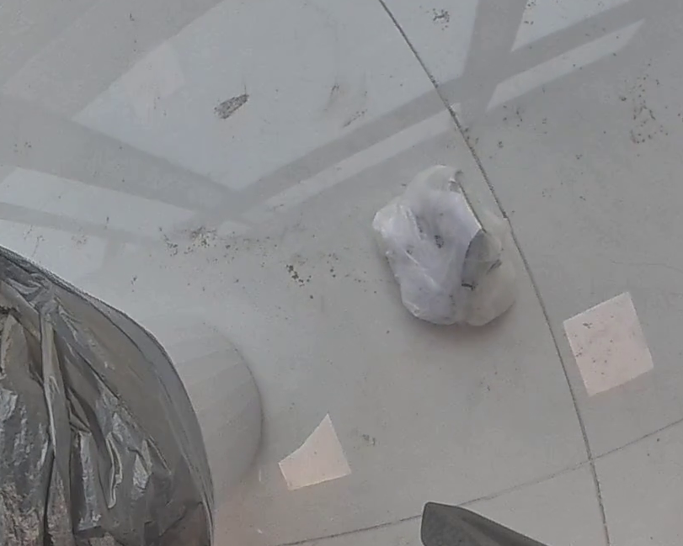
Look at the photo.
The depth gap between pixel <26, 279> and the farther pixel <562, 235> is 182mm.
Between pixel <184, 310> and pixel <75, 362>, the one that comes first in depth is pixel <75, 362>.
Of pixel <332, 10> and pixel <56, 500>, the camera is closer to pixel <56, 500>.
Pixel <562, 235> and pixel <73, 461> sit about 348mm from each other.
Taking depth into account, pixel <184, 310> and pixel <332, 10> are 304mm apart.
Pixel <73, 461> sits 128mm from the camera.
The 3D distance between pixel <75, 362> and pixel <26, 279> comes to 48mm.
